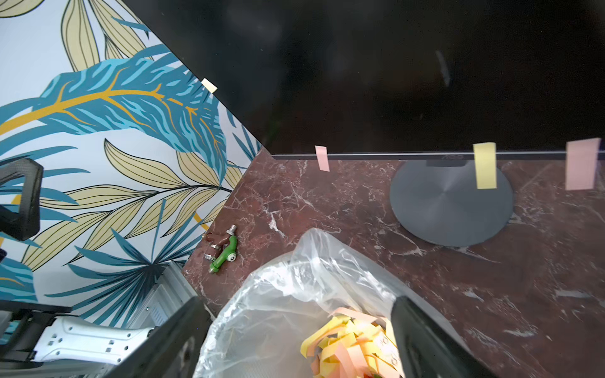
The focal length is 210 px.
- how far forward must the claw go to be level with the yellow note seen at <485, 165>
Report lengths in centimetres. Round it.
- Approximately 19 cm.
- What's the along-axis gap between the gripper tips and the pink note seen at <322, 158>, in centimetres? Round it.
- Approximately 31 cm.
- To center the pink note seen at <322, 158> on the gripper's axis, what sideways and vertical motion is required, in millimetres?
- Right 43 mm, down 44 mm.
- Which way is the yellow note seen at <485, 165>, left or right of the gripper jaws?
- Right.
